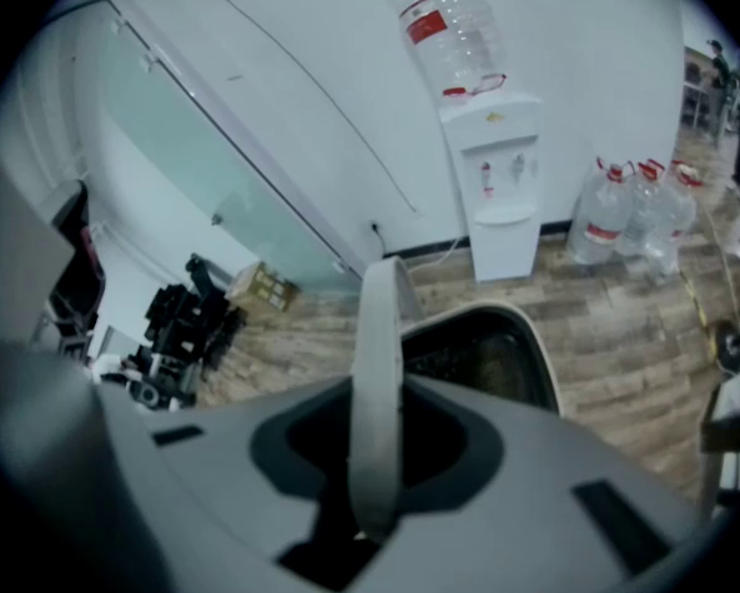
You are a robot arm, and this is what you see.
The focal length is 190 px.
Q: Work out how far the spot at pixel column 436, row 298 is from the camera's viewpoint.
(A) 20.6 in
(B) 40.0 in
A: B
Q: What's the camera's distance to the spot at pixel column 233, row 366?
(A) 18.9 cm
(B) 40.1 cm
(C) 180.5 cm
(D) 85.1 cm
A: C
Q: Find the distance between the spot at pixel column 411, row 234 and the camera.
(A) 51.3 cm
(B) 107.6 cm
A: B
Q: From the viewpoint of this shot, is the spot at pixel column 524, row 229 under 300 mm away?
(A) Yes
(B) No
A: B
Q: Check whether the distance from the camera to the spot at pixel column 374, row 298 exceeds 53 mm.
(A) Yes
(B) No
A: A
